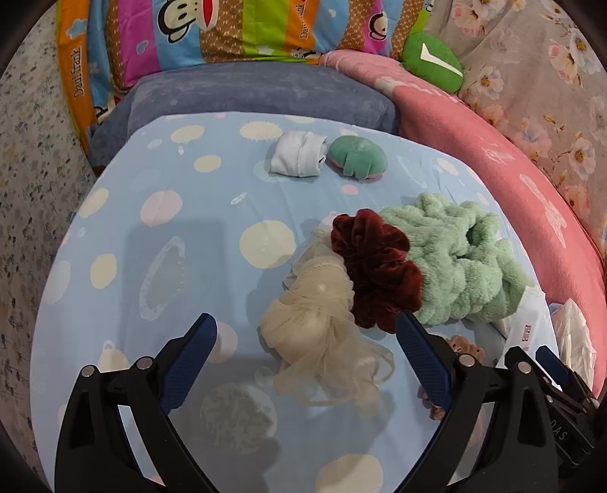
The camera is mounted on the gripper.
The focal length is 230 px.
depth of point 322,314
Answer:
11.6 centimetres.
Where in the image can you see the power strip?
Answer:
Not visible.
